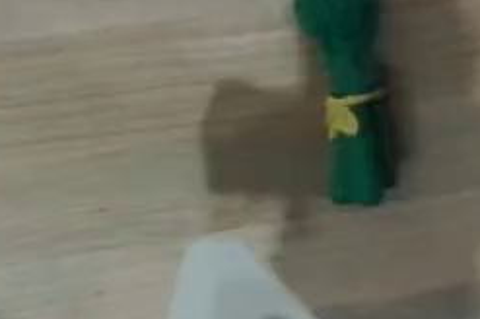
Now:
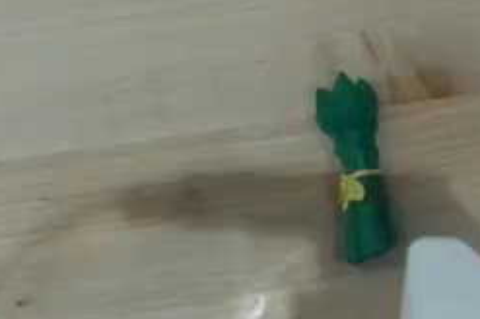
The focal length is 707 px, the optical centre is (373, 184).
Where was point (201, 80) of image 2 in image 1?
out of view
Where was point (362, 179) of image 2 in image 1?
[355, 108]
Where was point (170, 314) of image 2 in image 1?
[108, 259]
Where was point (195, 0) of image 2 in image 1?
out of view
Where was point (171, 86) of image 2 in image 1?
out of view
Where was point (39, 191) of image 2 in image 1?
out of view
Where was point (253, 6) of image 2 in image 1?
out of view
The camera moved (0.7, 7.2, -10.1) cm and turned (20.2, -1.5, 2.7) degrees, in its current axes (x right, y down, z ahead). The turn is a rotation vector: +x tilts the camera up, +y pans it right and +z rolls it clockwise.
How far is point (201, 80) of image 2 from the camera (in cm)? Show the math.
In image 1: out of view, so can't triangulate
Depth by eye ≈ 39.6 cm
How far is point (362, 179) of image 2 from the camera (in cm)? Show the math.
In image 1: (355, 108)
Lens distortion: small
Without the rotation = (355, 108) rotated by (-20.2, 1.5, -2.7) degrees = (376, 362)
Shift in y = 362 − 179 = 183 px
Pixels from centre = 362 − 184 = 178 px
Depth = (focal length × move down − pixels from centre × move ahead) / shift = (707 × 7.2 − 178 × (-10.1)) / 183 = (5090.4 − (-1797.8)) / 183 = 6888.2 / 183 = 37.6 cm
